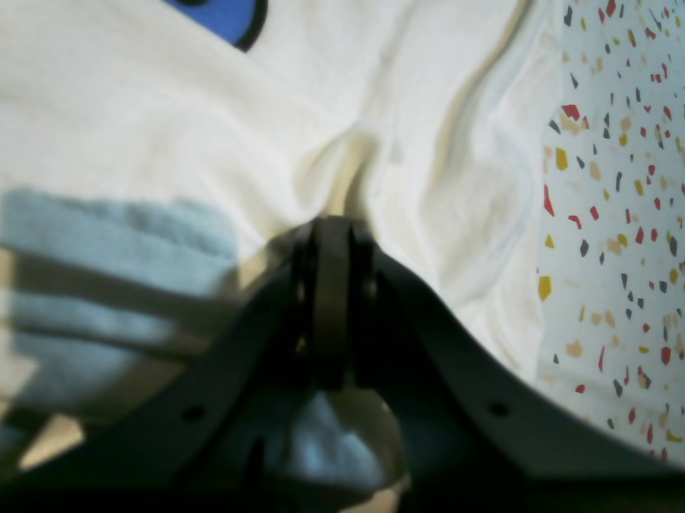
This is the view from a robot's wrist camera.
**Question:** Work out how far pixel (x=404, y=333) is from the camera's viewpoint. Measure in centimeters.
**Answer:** Roughly 7.6 centimeters from the viewpoint.

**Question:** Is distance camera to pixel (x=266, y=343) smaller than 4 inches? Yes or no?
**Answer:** Yes

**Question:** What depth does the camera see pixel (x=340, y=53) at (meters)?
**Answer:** Maybe 0.146 meters.

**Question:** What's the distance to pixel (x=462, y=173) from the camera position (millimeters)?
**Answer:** That's 175 millimeters.

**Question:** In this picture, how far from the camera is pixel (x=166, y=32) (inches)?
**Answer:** Somewhere near 4.2 inches.

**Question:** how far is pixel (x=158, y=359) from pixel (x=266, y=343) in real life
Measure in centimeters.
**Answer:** Approximately 5.0 centimeters.

